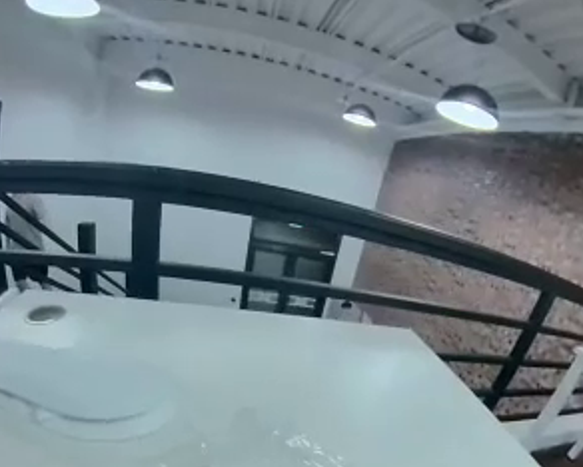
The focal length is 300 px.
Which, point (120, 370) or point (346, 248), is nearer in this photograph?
point (120, 370)

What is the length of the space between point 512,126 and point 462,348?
282.0cm

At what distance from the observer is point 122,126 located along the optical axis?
5.20m

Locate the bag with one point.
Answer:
[228,442]

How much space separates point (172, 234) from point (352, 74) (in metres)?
4.09

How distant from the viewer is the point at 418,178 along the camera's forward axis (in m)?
5.13

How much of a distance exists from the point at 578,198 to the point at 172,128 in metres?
5.78

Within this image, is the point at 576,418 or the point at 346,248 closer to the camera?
the point at 576,418

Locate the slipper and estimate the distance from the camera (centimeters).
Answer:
(72, 384), 27.9 centimeters

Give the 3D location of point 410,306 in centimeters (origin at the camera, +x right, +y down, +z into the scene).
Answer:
(35.7, 20.6, 84.6)

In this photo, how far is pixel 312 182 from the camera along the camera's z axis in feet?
19.46

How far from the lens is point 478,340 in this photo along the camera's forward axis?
2.91m

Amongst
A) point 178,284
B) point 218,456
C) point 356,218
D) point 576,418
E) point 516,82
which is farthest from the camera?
point 178,284

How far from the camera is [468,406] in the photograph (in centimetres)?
36.0

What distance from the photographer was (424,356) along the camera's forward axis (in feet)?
1.65

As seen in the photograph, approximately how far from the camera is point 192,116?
539.8 centimetres

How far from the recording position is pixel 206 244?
5.74 meters

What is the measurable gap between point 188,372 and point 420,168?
5.53 m

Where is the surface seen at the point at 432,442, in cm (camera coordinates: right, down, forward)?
(17.0, 24.3, 27.7)
